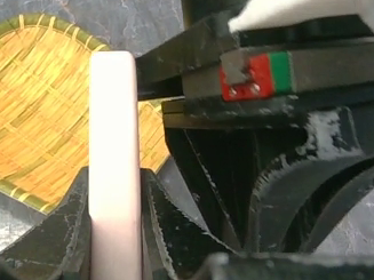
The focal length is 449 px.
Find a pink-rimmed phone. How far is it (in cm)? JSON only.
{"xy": [112, 114], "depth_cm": 11.0}
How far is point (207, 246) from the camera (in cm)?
8.7
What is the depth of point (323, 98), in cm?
8.3
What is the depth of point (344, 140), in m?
0.084
